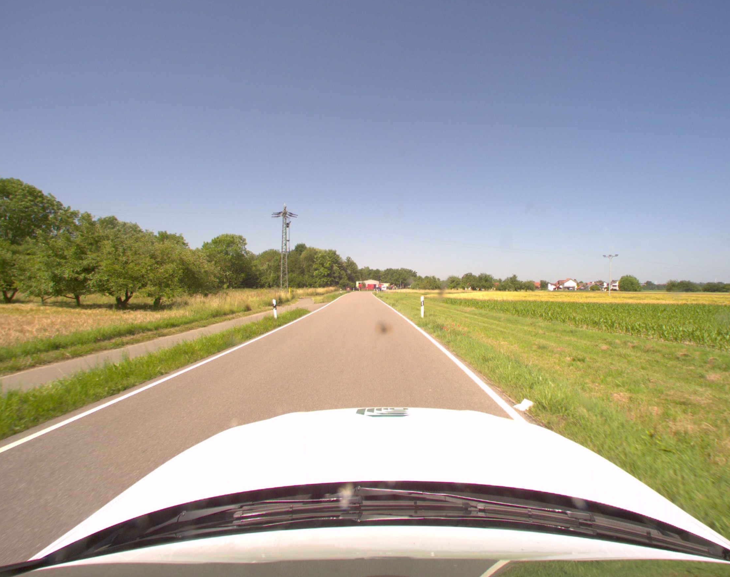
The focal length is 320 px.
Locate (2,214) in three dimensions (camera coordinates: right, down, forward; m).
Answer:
(-47.86, -9.75, 44.40)

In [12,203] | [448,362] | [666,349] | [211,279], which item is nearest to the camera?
[448,362]

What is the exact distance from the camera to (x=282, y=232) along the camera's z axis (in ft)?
160

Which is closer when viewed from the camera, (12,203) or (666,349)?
(666,349)

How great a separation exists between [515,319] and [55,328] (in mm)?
23194

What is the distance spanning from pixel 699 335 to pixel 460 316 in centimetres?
1363

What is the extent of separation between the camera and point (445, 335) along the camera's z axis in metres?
9.25

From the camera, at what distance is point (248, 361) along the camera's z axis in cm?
711

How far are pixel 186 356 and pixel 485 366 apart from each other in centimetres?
646

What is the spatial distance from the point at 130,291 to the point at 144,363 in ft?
76.9

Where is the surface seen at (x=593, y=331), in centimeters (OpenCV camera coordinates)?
(1096, 202, 1480)

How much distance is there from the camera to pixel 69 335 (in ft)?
34.5

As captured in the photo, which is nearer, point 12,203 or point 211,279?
point 211,279

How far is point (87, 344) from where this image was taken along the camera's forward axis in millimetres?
10242

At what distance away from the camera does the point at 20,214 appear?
46.3 m

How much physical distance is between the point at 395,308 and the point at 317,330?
1223cm

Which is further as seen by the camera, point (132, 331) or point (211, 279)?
point (211, 279)

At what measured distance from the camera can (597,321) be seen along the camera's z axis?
57.8 ft

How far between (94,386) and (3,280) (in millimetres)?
32735

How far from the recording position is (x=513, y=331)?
627 inches

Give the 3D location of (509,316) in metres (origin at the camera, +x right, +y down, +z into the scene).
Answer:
(11.01, 2.04, 23.74)

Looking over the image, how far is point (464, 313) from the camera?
27372 millimetres

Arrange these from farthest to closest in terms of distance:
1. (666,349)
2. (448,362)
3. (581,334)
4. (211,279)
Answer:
(211,279)
(581,334)
(666,349)
(448,362)
